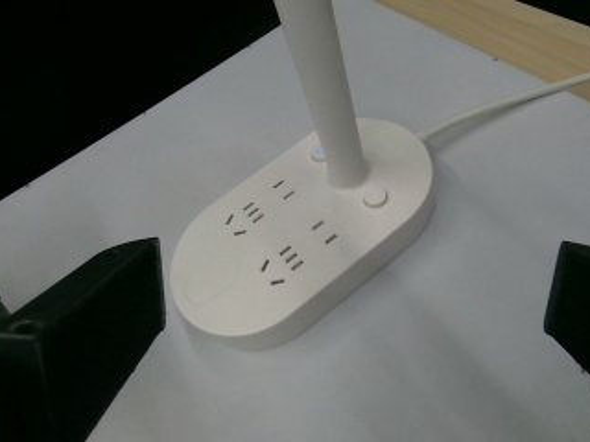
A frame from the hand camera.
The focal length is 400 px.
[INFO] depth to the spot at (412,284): 0.23 m.
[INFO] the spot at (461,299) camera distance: 0.22 m.
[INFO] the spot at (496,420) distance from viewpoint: 0.19 m.
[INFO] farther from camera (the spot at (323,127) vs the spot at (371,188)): The spot at (371,188).
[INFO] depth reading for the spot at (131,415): 0.24 m.
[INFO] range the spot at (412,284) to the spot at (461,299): 0.03 m.
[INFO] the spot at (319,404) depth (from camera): 0.21 m.
